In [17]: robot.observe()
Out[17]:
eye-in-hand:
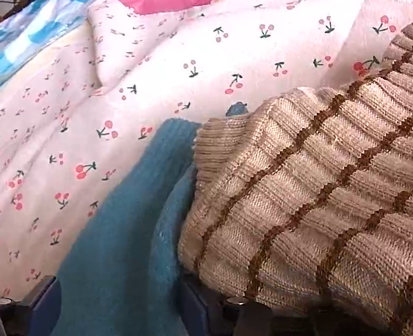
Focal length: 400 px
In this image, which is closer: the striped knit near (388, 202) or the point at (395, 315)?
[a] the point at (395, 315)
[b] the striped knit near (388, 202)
a
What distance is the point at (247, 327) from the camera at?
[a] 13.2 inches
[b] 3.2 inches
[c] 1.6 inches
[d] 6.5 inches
b
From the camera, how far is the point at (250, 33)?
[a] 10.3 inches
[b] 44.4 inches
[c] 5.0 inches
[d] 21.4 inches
a
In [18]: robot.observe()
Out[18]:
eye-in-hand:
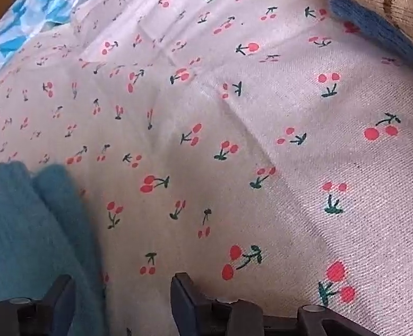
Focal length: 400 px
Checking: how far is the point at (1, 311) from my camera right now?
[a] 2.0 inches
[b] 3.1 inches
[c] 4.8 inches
b
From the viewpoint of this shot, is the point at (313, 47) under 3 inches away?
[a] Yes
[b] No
b
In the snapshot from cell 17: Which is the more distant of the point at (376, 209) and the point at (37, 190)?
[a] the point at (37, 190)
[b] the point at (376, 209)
a
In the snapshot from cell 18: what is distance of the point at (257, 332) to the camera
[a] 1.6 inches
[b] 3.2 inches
b
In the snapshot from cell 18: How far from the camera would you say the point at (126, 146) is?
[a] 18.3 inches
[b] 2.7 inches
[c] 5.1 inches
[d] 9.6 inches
d
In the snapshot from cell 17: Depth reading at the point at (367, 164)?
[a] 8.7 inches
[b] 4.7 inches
b
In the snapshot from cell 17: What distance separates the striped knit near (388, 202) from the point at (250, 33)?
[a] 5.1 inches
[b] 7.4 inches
b
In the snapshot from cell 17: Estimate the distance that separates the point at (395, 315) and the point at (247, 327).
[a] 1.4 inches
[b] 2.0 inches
a
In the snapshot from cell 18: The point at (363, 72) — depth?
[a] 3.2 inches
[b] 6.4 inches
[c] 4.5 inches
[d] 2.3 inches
b
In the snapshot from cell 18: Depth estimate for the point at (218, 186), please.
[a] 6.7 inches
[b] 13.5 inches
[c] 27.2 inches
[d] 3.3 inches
a
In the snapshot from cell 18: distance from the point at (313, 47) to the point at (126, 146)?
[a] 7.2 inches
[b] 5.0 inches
b
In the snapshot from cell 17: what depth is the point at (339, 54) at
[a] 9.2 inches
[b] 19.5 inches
a
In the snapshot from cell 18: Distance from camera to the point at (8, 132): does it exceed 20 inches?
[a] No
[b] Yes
a
